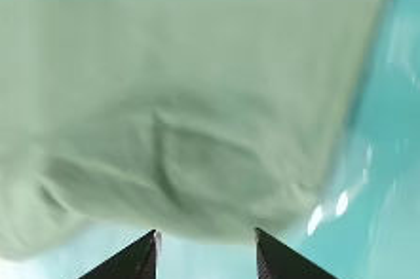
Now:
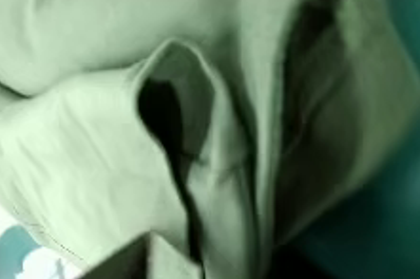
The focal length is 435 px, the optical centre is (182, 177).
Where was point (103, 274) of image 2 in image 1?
on the gripper
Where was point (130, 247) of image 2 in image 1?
on the gripper
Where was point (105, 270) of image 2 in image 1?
on the gripper
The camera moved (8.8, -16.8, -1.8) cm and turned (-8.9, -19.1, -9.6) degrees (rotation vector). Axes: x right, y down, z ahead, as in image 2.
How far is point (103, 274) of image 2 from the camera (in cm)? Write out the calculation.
In image 1: it moves with the camera, so can't triangulate
Estimated depth ≈ 12.5 cm
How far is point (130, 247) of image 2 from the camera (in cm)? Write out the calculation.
In image 1: it moves with the camera, so can't triangulate
Estimated depth ≈ 14.7 cm
